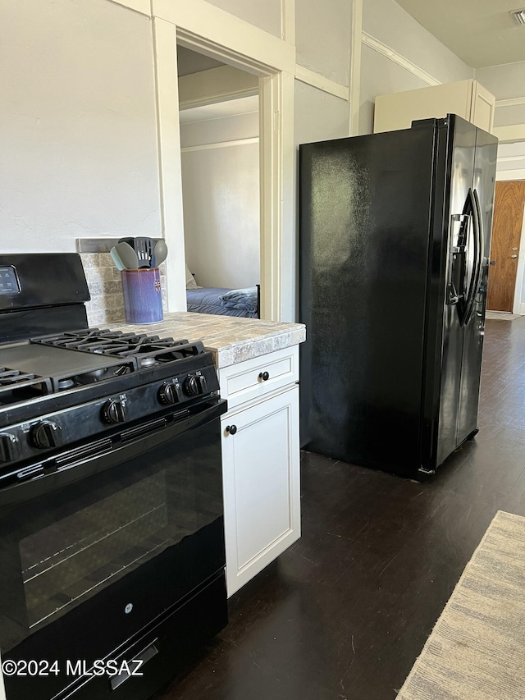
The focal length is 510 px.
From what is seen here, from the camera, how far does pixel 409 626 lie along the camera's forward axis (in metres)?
1.69

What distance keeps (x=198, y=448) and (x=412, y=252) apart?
162 cm

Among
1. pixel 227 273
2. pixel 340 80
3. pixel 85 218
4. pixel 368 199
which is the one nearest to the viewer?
pixel 85 218

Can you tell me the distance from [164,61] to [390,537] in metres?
2.16

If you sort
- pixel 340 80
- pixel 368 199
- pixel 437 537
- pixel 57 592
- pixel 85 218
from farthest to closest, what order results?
pixel 340 80
pixel 368 199
pixel 437 537
pixel 85 218
pixel 57 592

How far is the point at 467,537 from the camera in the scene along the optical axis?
85.8 inches

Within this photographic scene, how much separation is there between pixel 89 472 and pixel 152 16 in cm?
173

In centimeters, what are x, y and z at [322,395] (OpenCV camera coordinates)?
(35, 26, 297)

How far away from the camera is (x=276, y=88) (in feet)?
8.65

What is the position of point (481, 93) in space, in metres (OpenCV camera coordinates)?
(1.45, -1.70, 3.40)

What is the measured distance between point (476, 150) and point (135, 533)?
245 cm

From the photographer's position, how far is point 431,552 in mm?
2086

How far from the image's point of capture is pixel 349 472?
2816 millimetres

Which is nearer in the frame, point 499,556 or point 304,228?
point 499,556

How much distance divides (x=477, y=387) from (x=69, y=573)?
275 centimetres

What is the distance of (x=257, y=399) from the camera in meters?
1.73

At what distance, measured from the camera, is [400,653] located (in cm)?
158

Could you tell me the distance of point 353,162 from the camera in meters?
2.64

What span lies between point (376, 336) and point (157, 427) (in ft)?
5.53

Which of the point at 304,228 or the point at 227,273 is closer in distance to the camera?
the point at 304,228

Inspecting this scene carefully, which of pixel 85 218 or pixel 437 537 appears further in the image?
pixel 437 537

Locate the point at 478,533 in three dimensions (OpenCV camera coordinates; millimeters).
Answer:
(935, 791, 2215)

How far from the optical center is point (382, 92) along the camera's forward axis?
3600 mm
